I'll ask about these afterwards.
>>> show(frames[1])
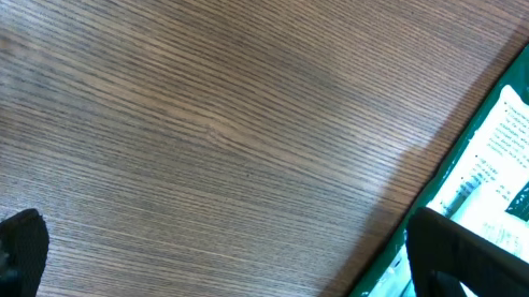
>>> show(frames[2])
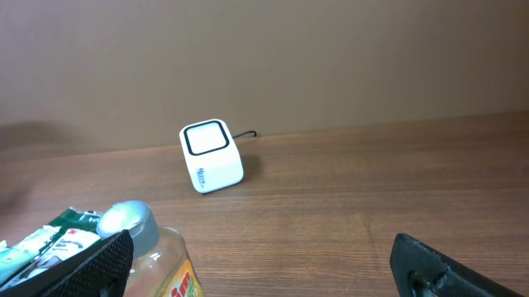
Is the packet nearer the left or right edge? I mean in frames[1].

Right.

